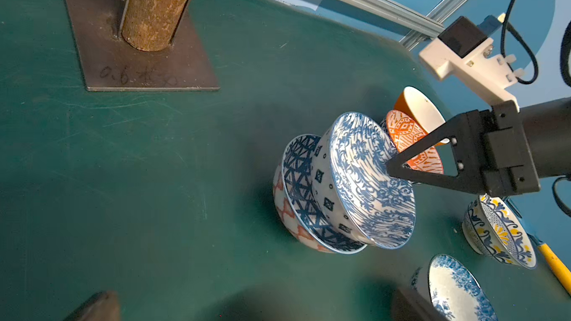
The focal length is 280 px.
(1) Which horizontal and vertical shift centers the end effector on the metal base plate located at column 117, row 67?
1) right: 13.5 centimetres, up: 1.5 centimetres
2) left: 13.5 centimetres, up: 1.5 centimetres
Solution: 2
(2) is the blue floral bowl located at column 445, row 282 on the gripper's right side
1) Yes
2) No
Solution: 1
(3) Ignoring left-right and up-down, how far ahead of the fingers along the tool axis is the blue floral bowl located at column 445, row 282?
1) 33.3 centimetres
2) 15.5 centimetres
Solution: 2
(4) How far ahead along the tool axis is the metal base plate located at column 117, row 67 from the TCP?
1) 20.8 centimetres
2) 9.7 centimetres
Solution: 1
